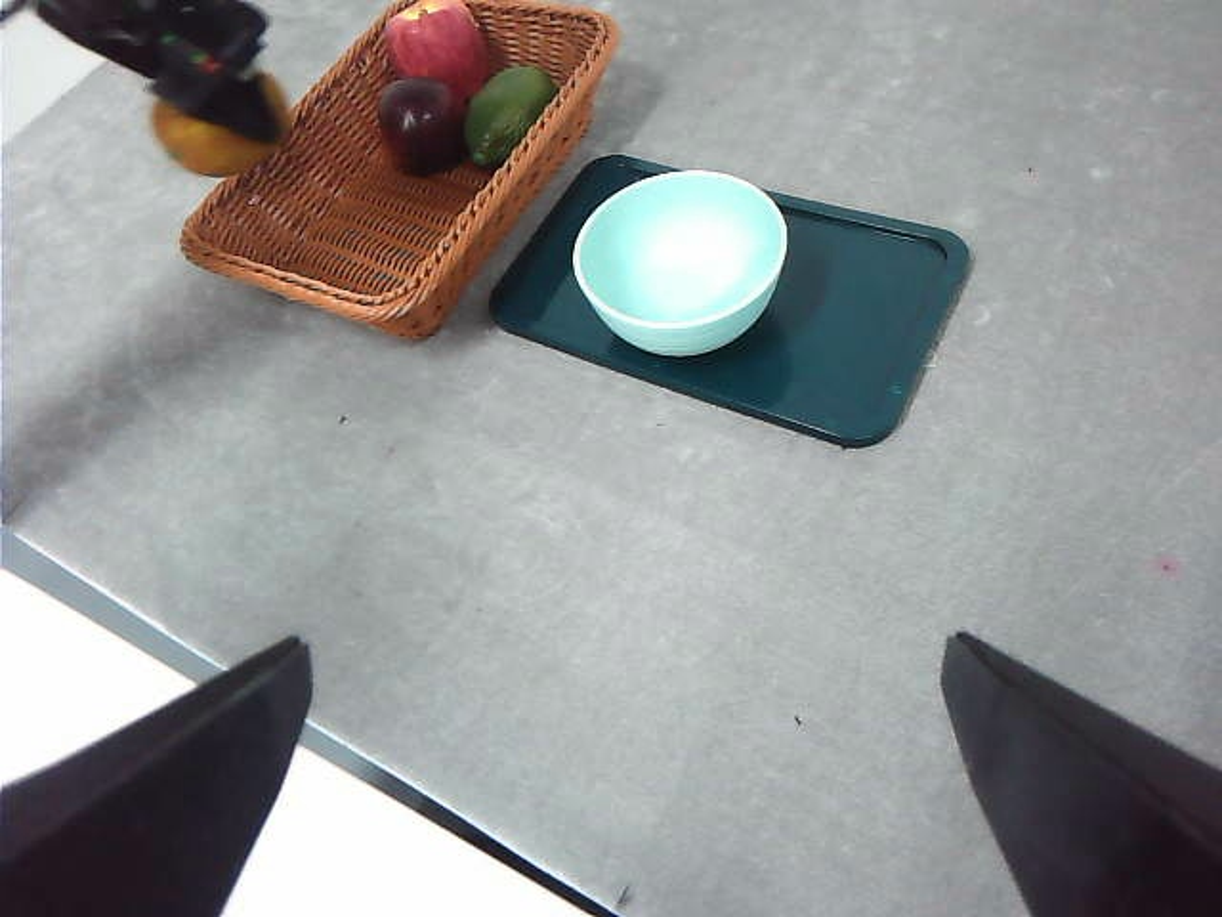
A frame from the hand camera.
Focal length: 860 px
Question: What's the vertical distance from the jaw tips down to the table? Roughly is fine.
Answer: Approx. 29 centimeters.

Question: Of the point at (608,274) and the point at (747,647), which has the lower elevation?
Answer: The point at (747,647).

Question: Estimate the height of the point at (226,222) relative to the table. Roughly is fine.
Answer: Approx. 5 centimeters.

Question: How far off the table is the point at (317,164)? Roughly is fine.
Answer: Approx. 3 centimeters.

